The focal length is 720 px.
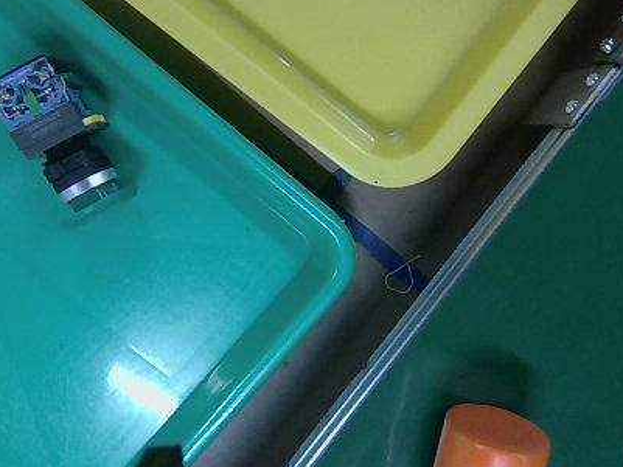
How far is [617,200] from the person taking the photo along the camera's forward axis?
0.313 metres

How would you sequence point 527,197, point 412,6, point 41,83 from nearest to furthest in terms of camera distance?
point 527,197
point 41,83
point 412,6

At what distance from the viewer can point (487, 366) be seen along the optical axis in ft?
1.072

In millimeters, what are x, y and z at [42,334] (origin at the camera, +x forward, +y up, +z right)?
(386, -52, -140)

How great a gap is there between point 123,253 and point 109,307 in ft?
0.098

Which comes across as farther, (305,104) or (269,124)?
(269,124)

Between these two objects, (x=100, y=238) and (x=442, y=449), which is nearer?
(x=442, y=449)

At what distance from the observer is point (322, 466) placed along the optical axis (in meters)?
0.334

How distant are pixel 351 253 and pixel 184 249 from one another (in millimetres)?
89

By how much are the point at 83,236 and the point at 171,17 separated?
0.123 meters

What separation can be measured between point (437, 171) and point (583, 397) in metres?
0.125

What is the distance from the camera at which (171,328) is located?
38.8cm

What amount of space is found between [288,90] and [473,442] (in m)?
0.177

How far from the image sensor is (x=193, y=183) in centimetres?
37.3

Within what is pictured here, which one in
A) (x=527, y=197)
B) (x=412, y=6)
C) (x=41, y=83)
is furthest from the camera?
(x=412, y=6)

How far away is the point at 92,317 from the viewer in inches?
15.17

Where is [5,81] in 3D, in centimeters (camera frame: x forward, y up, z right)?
(33.6, 7.0, -14.0)

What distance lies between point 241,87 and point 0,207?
0.141 metres

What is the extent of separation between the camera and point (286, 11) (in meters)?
0.358

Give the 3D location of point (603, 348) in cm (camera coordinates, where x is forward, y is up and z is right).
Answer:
(32.6, -5.2, 13.3)

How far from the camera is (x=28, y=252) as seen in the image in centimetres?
37.8

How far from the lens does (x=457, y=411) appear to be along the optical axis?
324mm

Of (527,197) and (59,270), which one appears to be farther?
(59,270)
